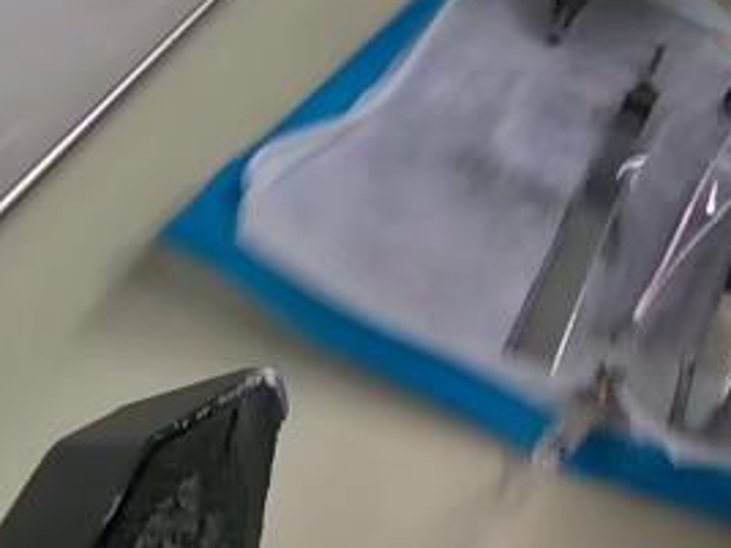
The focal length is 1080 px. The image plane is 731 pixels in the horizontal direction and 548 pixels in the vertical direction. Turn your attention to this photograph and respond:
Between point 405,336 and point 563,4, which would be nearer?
point 405,336

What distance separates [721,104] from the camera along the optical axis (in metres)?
0.276

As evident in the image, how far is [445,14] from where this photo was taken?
0.972 feet

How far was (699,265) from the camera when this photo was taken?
0.768 feet

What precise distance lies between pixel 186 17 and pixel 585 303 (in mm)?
137

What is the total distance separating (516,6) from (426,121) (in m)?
0.060

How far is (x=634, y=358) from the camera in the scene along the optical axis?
0.215 metres

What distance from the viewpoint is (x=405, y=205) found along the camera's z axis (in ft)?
0.804

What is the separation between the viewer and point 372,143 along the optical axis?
26.0 centimetres

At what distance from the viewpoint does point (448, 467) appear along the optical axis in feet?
0.657

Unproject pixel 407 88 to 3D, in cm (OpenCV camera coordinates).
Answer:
(1.1, -4.7, 27.5)

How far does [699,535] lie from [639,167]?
0.327ft

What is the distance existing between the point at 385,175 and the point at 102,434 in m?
0.174

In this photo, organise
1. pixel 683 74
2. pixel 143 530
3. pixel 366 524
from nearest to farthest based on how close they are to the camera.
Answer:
pixel 143 530 → pixel 366 524 → pixel 683 74

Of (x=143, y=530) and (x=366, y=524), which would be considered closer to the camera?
(x=143, y=530)

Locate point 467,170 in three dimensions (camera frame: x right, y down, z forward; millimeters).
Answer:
(25, -24, 254)

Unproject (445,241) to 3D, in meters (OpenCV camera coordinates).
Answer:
(0.018, -0.007, 0.238)

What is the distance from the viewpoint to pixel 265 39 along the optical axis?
0.954 ft

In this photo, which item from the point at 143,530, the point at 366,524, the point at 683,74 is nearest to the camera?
the point at 143,530

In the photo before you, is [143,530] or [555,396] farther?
[555,396]

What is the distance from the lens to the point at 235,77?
0.913ft

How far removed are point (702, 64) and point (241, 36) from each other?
0.125 metres

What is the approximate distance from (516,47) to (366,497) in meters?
0.145
